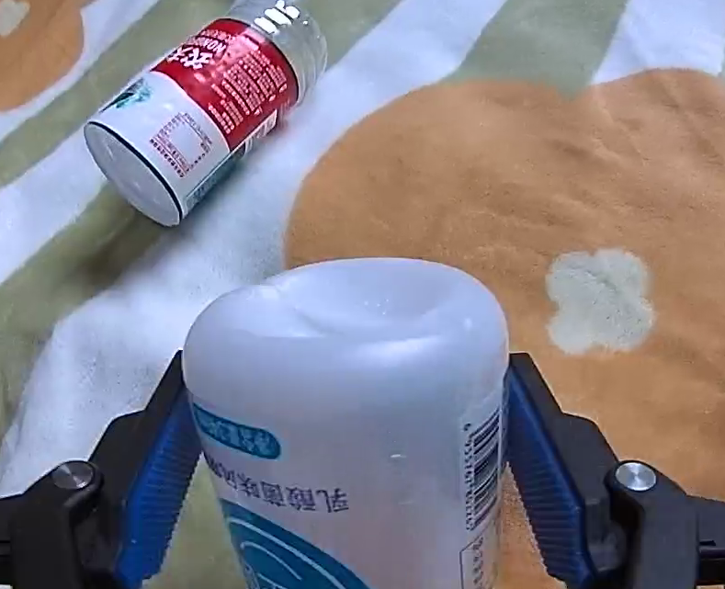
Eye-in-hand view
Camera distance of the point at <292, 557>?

9.1cm.

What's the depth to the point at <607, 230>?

21.2cm.

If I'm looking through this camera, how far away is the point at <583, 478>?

7.9cm.

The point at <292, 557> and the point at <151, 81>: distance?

21.9cm.

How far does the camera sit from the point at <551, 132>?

24.6cm.

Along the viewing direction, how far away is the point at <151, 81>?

23.4cm.

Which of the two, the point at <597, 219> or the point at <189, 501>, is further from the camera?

The point at <597, 219>.

